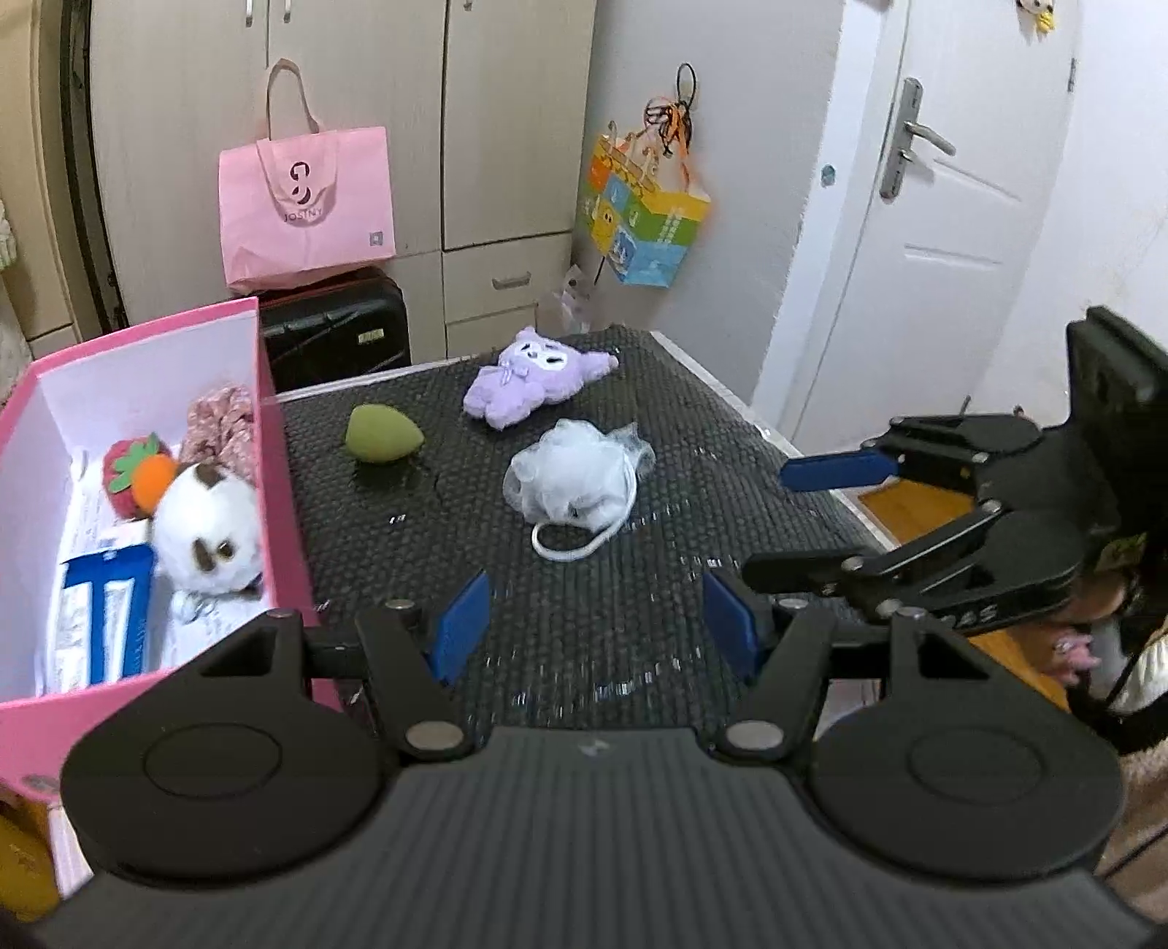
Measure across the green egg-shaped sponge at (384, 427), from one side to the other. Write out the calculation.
Physical size: about 4.1 cm
Opposite edges: (384, 404), (384, 464)
Size in the image = 464 - 404 = 60 px
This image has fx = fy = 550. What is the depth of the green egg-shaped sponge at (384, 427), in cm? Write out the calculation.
Distance from the camera = focal length * physical size / size in the image = 550 * 4.1 / 60 = 37.6 cm
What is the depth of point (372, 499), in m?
0.34
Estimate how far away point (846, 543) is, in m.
0.34
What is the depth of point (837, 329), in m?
0.90
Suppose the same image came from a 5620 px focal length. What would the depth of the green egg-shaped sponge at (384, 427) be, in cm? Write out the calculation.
Distance from the camera = focal length * physical size / size in the image = 5620 * 4.1 / 60 = 384.0 cm
